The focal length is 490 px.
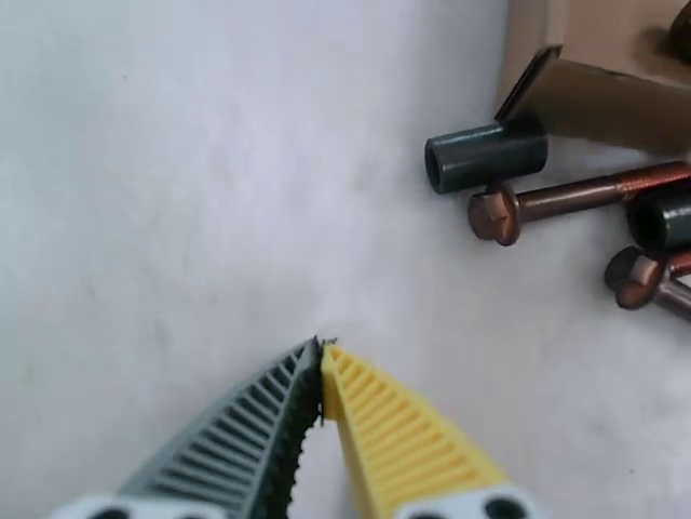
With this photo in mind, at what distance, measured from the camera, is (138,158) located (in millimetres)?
163

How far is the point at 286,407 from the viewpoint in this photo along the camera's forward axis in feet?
0.344

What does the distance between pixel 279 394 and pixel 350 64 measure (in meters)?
0.116

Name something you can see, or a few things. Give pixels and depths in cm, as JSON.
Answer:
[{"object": "table", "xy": [162, 162], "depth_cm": 16.3}, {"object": "sleeve", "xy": [487, 158], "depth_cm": 14.9}]

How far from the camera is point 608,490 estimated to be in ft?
0.473

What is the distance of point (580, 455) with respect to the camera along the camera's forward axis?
0.146 meters

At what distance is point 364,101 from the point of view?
167 mm

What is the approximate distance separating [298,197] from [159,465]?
96 mm

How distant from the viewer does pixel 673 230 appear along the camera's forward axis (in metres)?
0.146

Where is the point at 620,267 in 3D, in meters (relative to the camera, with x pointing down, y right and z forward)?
(0.002, 0.084, 0.151)

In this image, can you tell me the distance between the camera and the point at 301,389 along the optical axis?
11.3 centimetres

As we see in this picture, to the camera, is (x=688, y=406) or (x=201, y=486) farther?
(x=688, y=406)

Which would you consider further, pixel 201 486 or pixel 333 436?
pixel 333 436

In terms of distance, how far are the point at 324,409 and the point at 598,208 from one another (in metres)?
0.110

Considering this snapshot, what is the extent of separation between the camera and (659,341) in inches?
6.00

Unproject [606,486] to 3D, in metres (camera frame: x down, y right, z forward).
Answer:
(0.066, 0.077, 0.144)

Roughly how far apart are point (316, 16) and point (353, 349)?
11.7 centimetres
